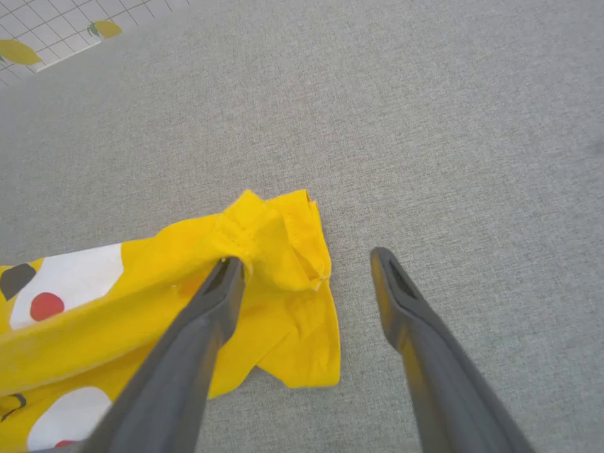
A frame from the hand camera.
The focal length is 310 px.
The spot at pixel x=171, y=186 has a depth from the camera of 21.7 centimetres.
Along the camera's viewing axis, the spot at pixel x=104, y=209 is 22.3 centimetres out.
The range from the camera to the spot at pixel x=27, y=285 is 21.4 centimetres.
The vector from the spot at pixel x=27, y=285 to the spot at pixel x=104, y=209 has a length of 7.7 centimetres.
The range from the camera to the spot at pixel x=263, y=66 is 24.6 centimetres.
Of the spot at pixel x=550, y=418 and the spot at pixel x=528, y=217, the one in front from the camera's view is the spot at pixel x=550, y=418.
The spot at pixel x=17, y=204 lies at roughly 24.9 centimetres from the camera.
